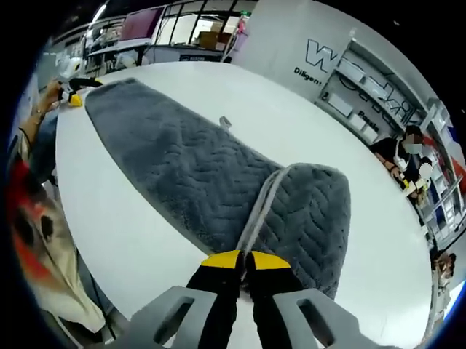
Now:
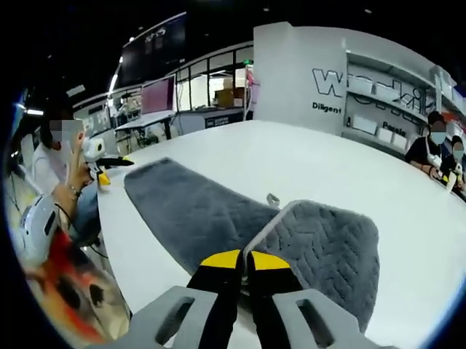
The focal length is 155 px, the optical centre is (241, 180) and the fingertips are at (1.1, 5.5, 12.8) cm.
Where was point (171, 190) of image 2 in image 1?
[130, 105]
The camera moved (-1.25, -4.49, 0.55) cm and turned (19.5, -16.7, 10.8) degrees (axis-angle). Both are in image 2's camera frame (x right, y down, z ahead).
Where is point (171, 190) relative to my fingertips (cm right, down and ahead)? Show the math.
Match in image 1: (130, 105)
Lens distortion: too large to triangulate
Estimated depth ≈ 32.2 cm
Right of the camera ≈ -15.7 cm
Down from the camera ≈ 2.1 cm
Offset = (right, down, depth) - fingertips = (-15.7, 2.1, 32.2) - (1.1, 5.5, 12.8) = (-16.8, -3.4, 19.4) cm
Between the fingers? no
